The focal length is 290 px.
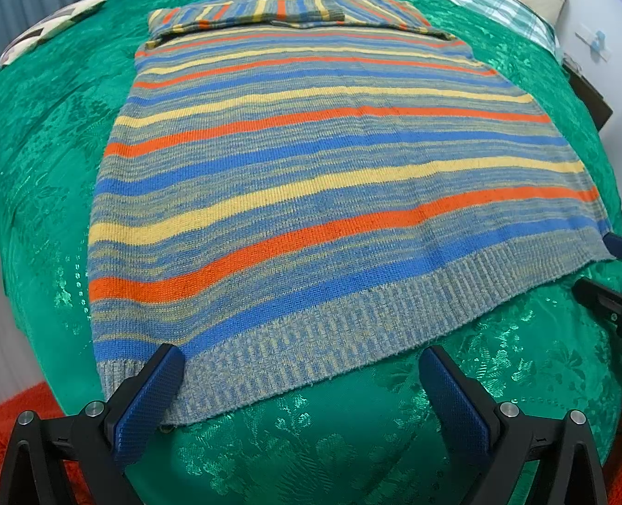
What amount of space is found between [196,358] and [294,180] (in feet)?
0.273

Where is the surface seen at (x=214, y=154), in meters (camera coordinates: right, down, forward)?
(-0.047, -0.048, 0.128)

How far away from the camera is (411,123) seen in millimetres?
149

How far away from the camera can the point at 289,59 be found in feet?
0.595

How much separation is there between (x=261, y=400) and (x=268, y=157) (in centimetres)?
10.4

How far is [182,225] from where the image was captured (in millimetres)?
111

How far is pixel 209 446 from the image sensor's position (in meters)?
0.078

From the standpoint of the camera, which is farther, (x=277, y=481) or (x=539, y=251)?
(x=539, y=251)

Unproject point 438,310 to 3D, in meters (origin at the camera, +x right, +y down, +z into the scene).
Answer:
(0.050, 0.022, 0.102)

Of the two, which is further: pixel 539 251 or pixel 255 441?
pixel 539 251

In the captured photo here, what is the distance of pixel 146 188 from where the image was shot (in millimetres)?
118

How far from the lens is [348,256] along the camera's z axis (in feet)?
0.353

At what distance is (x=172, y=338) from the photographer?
0.094 metres

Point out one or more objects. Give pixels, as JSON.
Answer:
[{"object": "green bedspread", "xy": [40, 156]}]

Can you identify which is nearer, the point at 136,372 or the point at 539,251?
the point at 136,372

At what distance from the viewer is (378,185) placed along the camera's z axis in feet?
0.405

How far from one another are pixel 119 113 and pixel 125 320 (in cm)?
13.8

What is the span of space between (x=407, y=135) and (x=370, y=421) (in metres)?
0.140
